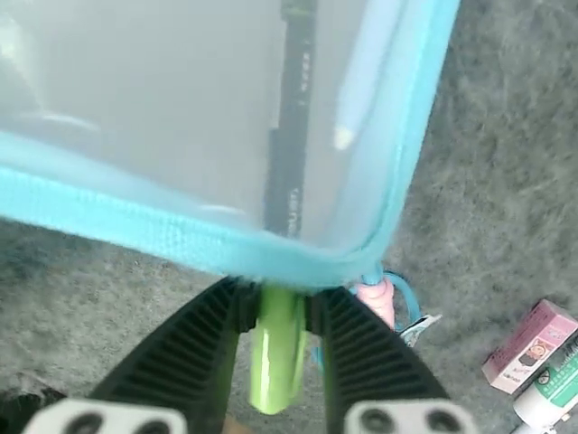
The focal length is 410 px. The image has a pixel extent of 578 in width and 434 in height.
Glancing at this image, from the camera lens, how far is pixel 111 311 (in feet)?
0.788

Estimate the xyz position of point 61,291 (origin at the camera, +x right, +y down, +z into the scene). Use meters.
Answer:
(-0.136, 0.043, 0.236)

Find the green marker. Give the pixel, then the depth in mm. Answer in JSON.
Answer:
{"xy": [277, 355], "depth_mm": 129}

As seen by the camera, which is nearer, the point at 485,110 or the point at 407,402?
the point at 407,402

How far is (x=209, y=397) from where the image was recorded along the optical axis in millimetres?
85

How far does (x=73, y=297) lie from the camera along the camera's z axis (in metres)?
0.237

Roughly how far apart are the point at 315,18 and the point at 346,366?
0.443 feet

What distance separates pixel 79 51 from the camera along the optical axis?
0.170 m

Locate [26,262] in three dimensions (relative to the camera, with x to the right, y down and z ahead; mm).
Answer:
(-152, 25, 229)

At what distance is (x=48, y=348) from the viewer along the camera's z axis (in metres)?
0.253

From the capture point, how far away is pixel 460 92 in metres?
0.190

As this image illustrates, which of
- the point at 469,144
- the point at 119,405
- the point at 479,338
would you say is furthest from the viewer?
the point at 479,338

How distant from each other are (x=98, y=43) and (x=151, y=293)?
0.436 ft

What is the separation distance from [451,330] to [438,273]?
41mm

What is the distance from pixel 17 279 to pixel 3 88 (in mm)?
117

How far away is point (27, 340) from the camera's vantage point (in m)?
0.251

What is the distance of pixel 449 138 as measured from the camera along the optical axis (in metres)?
0.199

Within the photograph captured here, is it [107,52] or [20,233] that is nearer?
[107,52]
